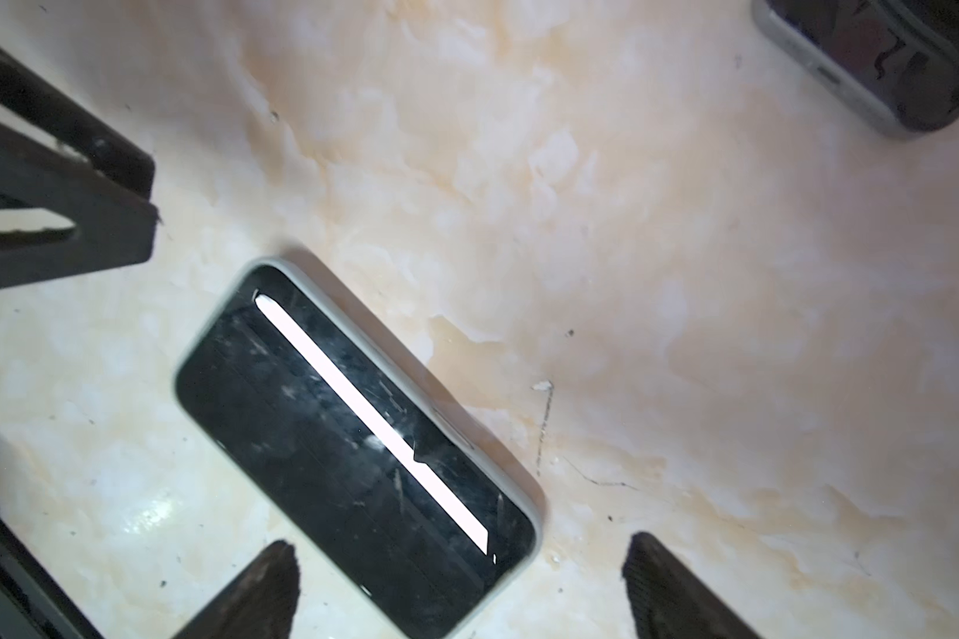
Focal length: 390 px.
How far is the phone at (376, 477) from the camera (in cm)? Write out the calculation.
Actual span: about 14.9 cm
Endpoints: (213, 315), (493, 593)
Apparent span = sqrt((493 - 213)^2 + (593 - 315)^2) = 395 px
Depth = focal length * actual span / apparent span = 390 * 14.9 / 395 = 14.7 cm
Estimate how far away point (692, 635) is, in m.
0.070
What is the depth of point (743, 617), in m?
0.146
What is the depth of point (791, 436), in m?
0.138
